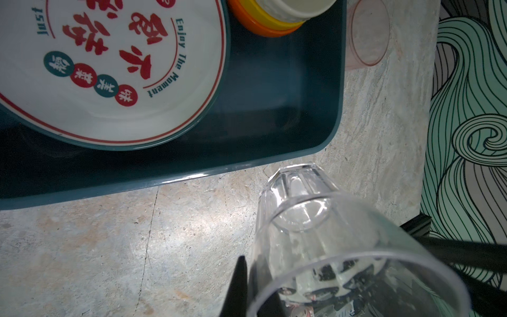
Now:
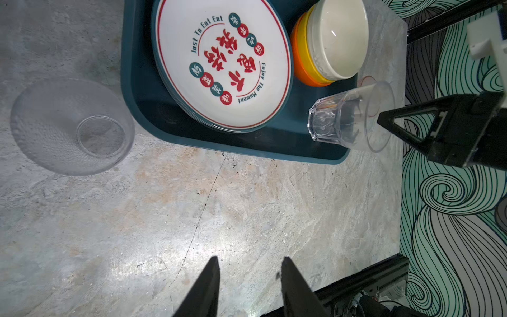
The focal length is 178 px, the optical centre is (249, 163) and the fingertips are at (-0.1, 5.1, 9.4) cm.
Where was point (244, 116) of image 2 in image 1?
[166, 115]
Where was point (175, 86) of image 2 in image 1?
[20, 109]
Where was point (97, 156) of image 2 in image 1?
out of view
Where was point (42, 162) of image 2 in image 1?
out of view
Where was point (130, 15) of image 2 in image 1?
out of view
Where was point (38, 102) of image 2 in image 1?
out of view
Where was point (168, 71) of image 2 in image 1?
out of view
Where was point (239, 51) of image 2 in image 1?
[128, 9]
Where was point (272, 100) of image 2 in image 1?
[205, 76]
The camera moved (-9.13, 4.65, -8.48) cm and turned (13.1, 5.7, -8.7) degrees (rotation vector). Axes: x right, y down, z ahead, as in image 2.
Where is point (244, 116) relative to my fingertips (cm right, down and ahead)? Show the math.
Match in image 1: (166, 115)
Lens distortion: small
With the camera's turn undone = (166, 115) rotated by (-13.1, -5.7, 8.7) degrees = (153, 142)
Parallax in x = 153 - 244 = -91 px
Pixels from centre = 153 - 249 = -96 px
Depth = (focal length * move right - pixels from centre * move ahead) / parallax = (178 * (-9.13) - (-96) * (-8.48)) / (-91) = (-1625.14 - 814.08) / (-91) = -2439.22 / (-91) = 26.8 cm
Right of the camera ~ -0.7 cm
Down from the camera ~ -6.5 cm
From the fingertips = (right, down, depth) - fingertips = (-0.7, -6.5, 26.8) - (-0.1, 5.1, 9.4) = (-0.6, -11.6, 17.4) cm
Would the fingertips close on that exact spot? no
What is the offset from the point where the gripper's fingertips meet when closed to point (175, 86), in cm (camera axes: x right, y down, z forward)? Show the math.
Match in image 1: (20, 109)
Lens distortion: small
With the camera's turn undone = (20, 109) rotated by (-13.1, -5.7, 8.7) degrees = (-6, 110)
Parallax in x = -6 - 175 = -181 px
Pixels from centre = -6 - 249 = -255 px
Depth = (focal length * move right - pixels from centre * move ahead) / parallax = (178 * (-9.13) - (-255) * (-8.48)) / (-181) = (-1625.14 - 2162.4) / (-181) = -3787.54 / (-181) = 20.9 cm
Right of the camera ~ -8.7 cm
Down from the camera ~ -8.4 cm
From the fingertips = (right, down, depth) - fingertips = (-8.7, -8.4, 20.9) - (-0.1, 5.1, 9.4) = (-8.6, -13.5, 11.5) cm
Would the fingertips close on that exact spot? no
